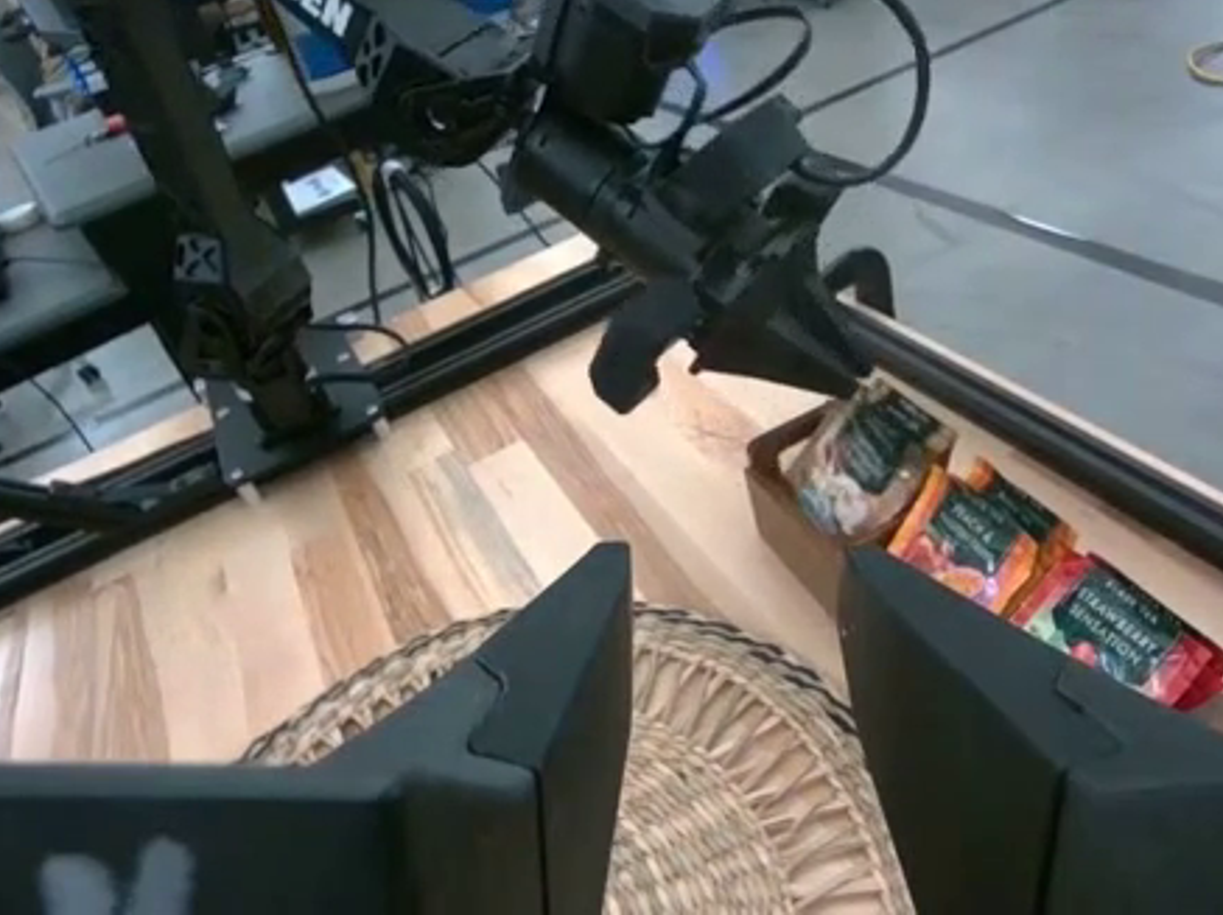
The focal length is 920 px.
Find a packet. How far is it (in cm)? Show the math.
Position in the image: (874, 449)
Endpoints: (815, 525), (911, 404)
Apparent span = √((911 - 815)² + (525 - 404)²) = 154 px
Real span ≈ 7.8 cm
Distance from the camera = focal length · real span / apparent span = 920 · 7.8 / 154 = 46.6 cm
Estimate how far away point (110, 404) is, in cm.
231.4
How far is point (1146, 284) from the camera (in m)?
2.11
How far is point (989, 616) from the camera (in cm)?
8.5
